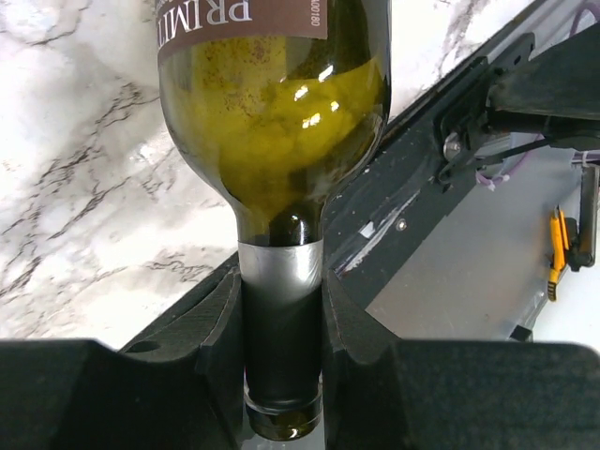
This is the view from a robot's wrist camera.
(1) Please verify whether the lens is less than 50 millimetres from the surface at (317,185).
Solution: No
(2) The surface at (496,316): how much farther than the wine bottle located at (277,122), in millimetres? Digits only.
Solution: 511
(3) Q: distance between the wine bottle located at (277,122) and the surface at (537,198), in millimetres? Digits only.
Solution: 622
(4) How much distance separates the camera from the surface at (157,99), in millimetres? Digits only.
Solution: 192
